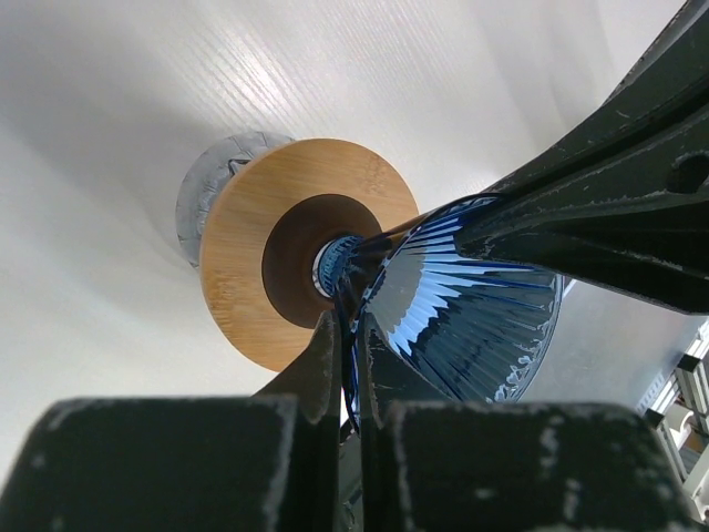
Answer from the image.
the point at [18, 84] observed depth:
22 centimeters
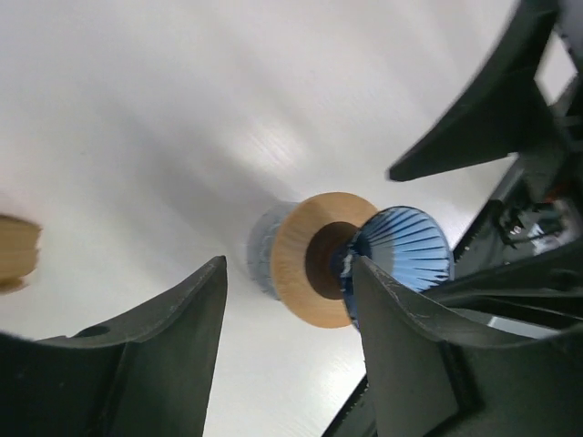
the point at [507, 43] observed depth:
17 centimeters
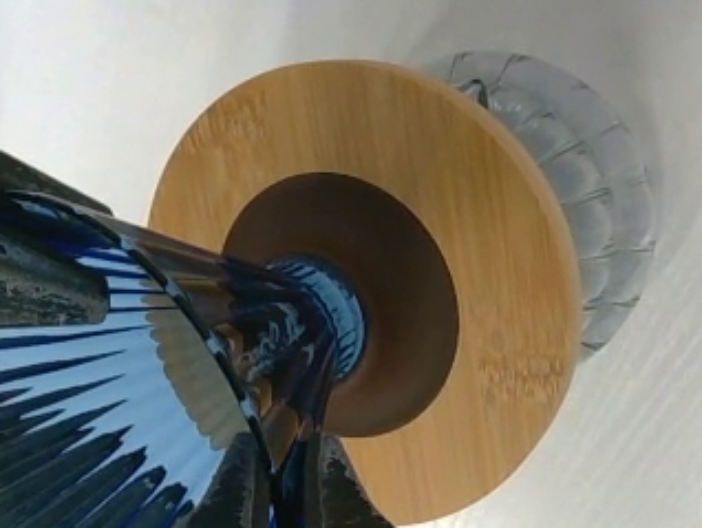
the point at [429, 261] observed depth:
21 centimeters
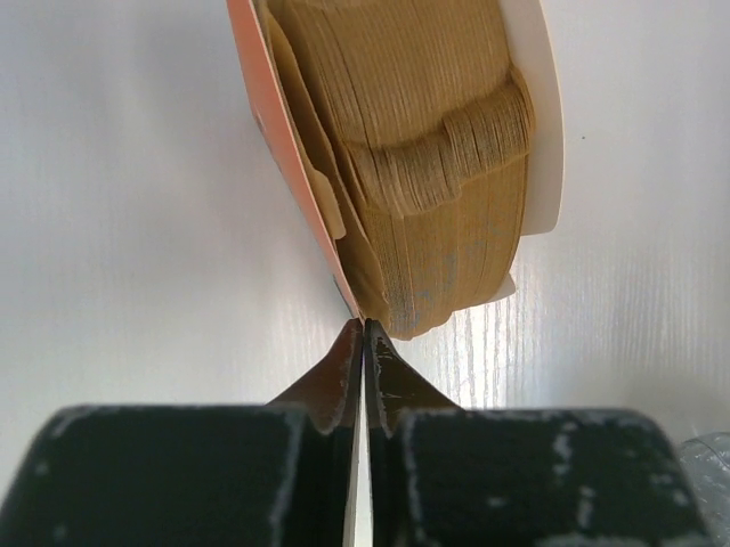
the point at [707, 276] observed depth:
25 centimeters
